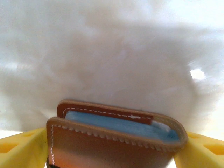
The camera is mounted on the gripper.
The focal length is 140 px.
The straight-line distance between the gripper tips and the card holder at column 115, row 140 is 23mm.
